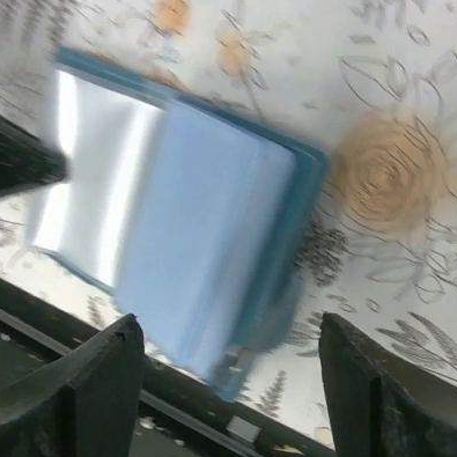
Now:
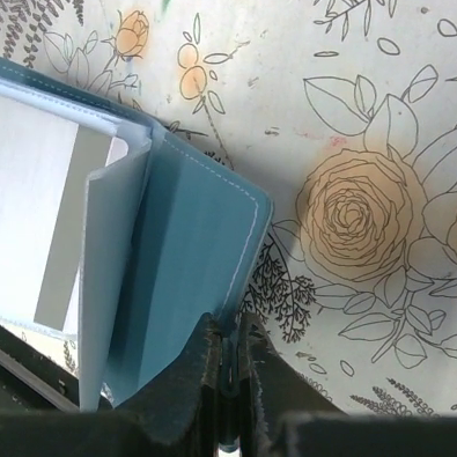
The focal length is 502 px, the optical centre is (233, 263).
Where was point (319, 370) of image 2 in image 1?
[348, 309]
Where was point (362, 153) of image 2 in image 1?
[393, 125]
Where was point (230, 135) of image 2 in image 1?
[271, 108]
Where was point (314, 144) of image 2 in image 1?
[349, 116]
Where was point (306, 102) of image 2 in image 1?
[342, 80]
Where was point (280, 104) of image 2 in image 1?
[319, 81]
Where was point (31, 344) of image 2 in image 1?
[53, 302]
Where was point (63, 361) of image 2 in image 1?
[87, 317]
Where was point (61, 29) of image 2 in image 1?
[94, 3]
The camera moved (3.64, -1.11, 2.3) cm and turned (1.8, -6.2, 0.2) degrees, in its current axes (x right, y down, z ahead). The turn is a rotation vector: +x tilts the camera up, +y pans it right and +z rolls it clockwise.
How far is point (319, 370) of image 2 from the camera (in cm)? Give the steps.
Match in image 1: (348, 309)
Lens distortion: small
Corrected for the turn = (348, 309) rotated by (-1.8, 6.2, -0.2) degrees = (408, 326)
Shift in x = 408 - 319 = 89 px
Pixels from centre = 408 - 233 = 175 px
Depth = (focal length * move right - pixels from centre * move ahead) / shift = (502 * 3.64 - 175 * 2.3) / 89 = (1827.28 - 402.5) / 89 = 1424.78 / 89 = 16.0 cm
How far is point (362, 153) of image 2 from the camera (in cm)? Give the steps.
Match in image 1: (393, 125)
Lens distortion: small
Corrected for the turn = (393, 125) rotated by (-1.8, 6.2, -0.2) degrees = (453, 136)
Shift in x = 453 - 362 = 91 px
Pixels from centre = 453 - 233 = 220 px
Depth = (focal length * move right - pixels from centre * move ahead) / shift = (502 * 3.64 - 220 * 2.3) / 91 = (1827.28 - 506) / 91 = 1321.28 / 91 = 14.5 cm
